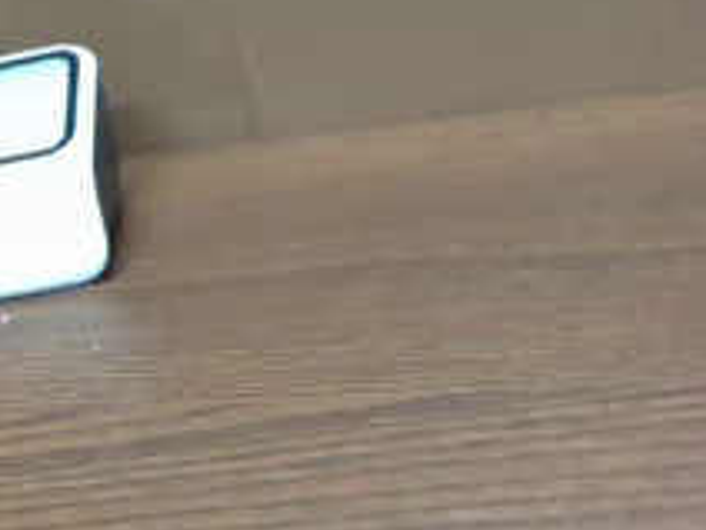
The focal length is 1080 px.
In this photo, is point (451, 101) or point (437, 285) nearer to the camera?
point (437, 285)

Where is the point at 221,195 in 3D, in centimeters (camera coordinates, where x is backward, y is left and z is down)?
(-58.9, 7.3, -3.9)

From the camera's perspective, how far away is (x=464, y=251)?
1.624ft

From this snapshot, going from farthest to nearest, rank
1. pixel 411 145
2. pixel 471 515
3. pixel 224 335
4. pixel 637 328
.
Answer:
1. pixel 411 145
2. pixel 224 335
3. pixel 637 328
4. pixel 471 515

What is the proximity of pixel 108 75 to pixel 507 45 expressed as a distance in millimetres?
236

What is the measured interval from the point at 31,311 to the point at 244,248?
10.9 centimetres

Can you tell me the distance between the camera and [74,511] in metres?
0.384

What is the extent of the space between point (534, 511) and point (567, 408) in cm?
5.0

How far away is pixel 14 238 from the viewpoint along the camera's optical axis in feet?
1.661

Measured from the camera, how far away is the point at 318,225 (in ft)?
1.771

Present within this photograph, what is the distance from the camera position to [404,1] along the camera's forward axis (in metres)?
0.598

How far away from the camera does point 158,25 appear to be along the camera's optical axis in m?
0.620

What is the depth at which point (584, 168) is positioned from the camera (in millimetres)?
546

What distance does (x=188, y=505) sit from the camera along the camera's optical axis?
0.379 metres

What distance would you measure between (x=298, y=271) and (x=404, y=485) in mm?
155

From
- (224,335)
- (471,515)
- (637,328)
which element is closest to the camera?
(471,515)

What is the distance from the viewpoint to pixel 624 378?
0.402 metres

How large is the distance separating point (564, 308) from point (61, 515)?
0.210m

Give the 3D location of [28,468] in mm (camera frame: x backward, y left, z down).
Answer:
(-408, 125, 78)

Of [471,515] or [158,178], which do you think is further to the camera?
[158,178]

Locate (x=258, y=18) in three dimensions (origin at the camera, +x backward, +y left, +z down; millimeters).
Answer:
(-612, 55, -142)

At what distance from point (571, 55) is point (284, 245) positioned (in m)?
0.199

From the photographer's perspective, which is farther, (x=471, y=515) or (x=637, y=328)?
(x=637, y=328)
